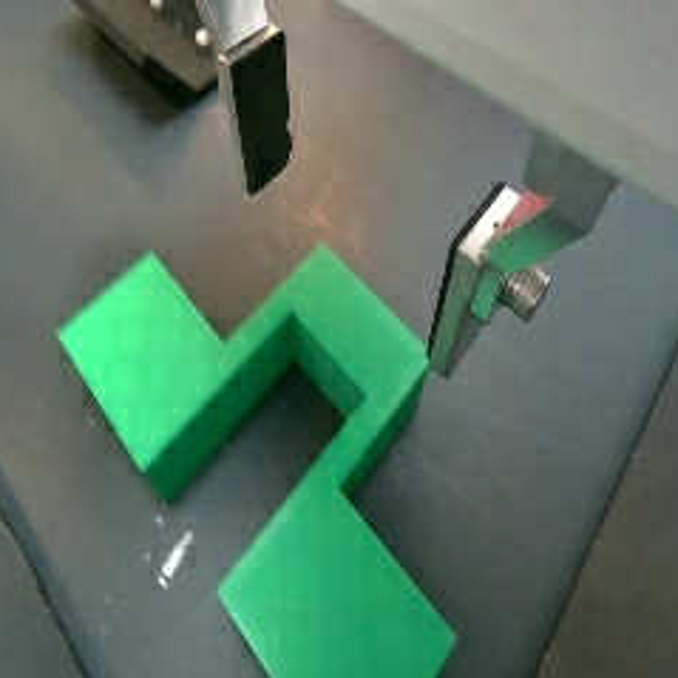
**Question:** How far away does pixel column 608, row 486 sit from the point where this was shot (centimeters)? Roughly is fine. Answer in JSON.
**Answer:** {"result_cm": 19}

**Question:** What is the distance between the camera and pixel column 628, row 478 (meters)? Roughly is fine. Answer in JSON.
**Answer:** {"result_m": 0.18}

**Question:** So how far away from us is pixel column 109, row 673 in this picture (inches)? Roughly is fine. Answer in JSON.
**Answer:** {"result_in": 6}

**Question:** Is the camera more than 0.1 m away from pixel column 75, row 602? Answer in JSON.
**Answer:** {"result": true}

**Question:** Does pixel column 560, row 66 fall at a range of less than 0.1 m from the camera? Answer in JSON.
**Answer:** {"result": true}

